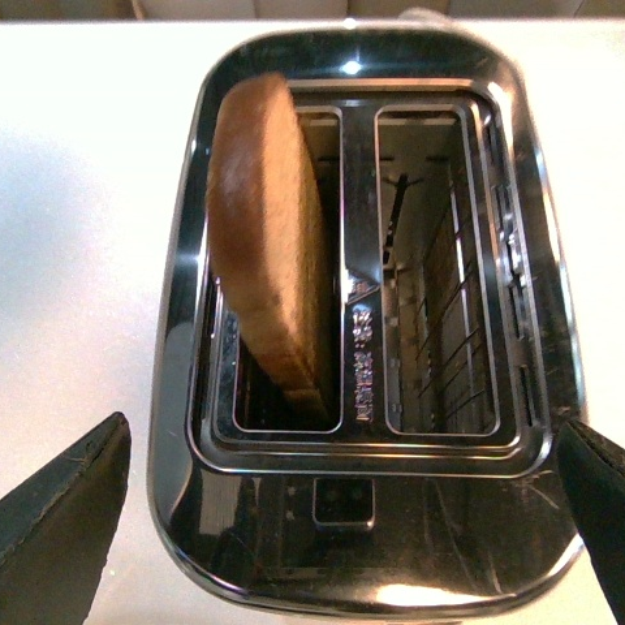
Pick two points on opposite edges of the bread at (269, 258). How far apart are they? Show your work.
Actual size ≈ 12.7 cm
Opposite edges: (241, 82), (293, 406)
Size in the image = sqrt((293 - 241)^2 + (406 - 82)^2) = 328 px
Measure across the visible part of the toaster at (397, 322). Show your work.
Actual size ≈ 15.1 cm
Opposite edges: (160, 322), (570, 322)
Size in the image = 570 - 160 = 410 px
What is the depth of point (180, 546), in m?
0.165
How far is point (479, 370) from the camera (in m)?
0.196
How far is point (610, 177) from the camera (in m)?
0.440
